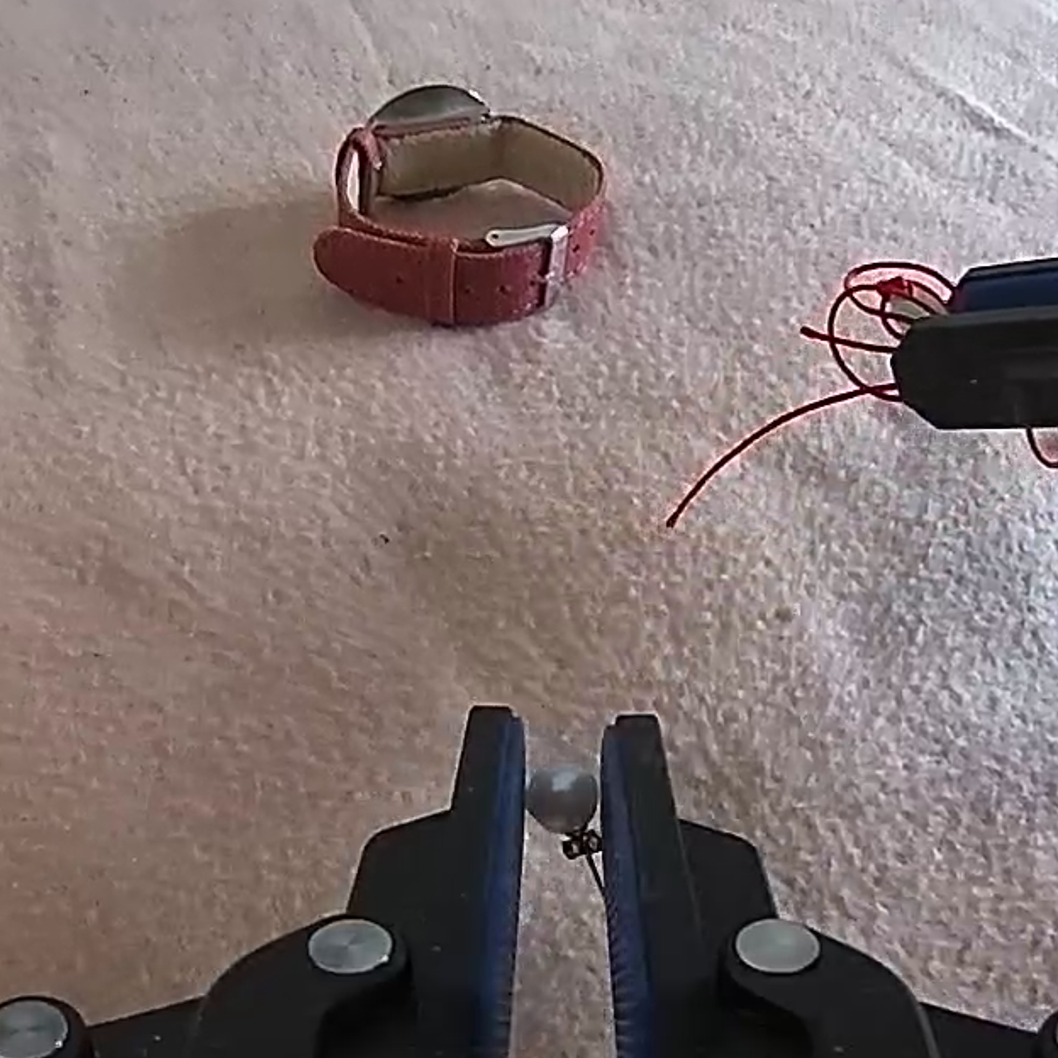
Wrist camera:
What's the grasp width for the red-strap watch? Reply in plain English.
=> The red-strap watch: about 2.3 in.
